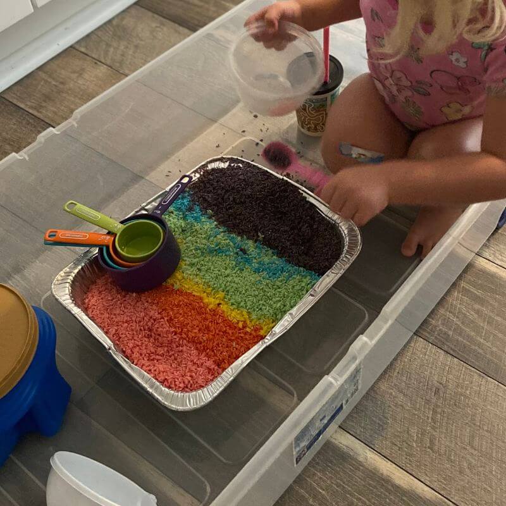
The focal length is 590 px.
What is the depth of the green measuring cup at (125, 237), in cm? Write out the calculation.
Edge pixels: (63, 208), (164, 234)
Actual size ≈ 13.5 cm
Size in pixels = √((164 - 63)² + (234 - 208)²) = 104 px
Depth = focal length · actual size / size in pixels = 590 · 13.5 / 104 = 76.6 cm
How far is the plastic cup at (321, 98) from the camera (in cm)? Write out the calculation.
Edge pixels: (334, 56), (304, 133)
Actual size ≈ 13.0 cm
Size in pixels = √((334 - 304)² + (133 - 56)²) = 83 px
Depth = focal length · actual size / size in pixels = 590 · 13.0 / 83 = 92.4 cm
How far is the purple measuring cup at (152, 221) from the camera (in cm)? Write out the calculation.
Edge pixels: (97, 250), (191, 181)
Actual size ≈ 15.0 cm
Size in pixels = √((191 - 97)² + (250 - 181)²) = 117 px
Depth = focal length · actual size / size in pixels = 590 · 15.0 / 117 = 75.6 cm
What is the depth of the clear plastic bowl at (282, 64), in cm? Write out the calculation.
Edge pixels: (229, 64), (324, 64)
Actual size ≈ 14.1 cm
Size in pixels = 324 - 229 = 95 px
Depth = focal length · actual size / size in pixels = 590 · 14.1 / 95 = 87.6 cm
